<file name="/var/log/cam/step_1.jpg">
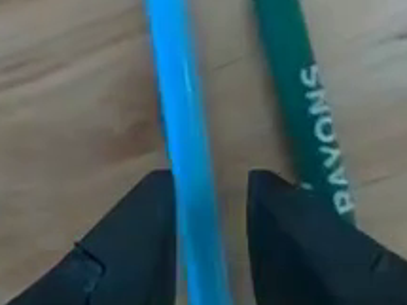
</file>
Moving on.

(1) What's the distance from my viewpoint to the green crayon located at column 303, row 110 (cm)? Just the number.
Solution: 12.4
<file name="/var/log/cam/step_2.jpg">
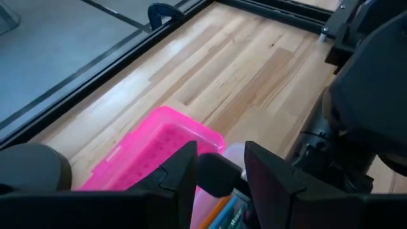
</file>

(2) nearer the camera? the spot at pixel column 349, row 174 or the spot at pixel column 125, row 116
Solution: spot at pixel column 349, row 174
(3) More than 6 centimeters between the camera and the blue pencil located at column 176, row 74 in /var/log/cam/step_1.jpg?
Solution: yes
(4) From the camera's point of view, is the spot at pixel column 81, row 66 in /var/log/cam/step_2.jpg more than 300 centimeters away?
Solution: no
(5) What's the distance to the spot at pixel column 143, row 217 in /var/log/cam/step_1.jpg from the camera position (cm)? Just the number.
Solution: 8.5
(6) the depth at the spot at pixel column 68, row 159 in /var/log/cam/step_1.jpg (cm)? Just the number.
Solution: 12.7
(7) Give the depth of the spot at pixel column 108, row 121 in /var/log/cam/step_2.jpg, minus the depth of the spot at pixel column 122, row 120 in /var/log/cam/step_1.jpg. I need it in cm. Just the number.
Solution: 25.1
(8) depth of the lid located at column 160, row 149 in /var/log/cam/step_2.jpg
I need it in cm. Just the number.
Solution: 33.3
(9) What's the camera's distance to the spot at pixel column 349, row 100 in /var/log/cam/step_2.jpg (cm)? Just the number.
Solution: 10.4
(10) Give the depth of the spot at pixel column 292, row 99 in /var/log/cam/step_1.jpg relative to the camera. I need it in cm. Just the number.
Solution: 12.4
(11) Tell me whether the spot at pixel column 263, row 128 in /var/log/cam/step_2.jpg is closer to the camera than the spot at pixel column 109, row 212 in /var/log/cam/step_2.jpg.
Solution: no
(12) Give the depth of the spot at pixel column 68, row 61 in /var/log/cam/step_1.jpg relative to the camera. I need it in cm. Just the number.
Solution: 12.6
